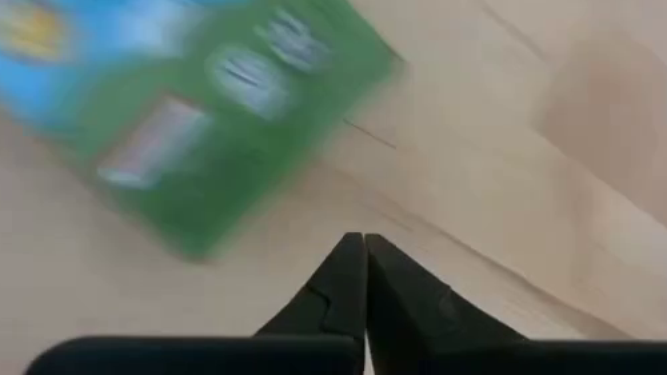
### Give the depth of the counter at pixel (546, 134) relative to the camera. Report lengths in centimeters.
Its depth is about 15.2cm.

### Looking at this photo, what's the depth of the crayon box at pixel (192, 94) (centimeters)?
Its depth is about 10.4cm.

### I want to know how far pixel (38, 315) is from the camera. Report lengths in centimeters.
Estimated at 12.6cm.

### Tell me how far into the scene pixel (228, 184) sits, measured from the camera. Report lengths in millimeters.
Pixel (228, 184) sits about 112mm away.

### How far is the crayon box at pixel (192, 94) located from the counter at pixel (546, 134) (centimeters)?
They're about 12.0cm apart.

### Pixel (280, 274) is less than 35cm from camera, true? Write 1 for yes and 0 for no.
1

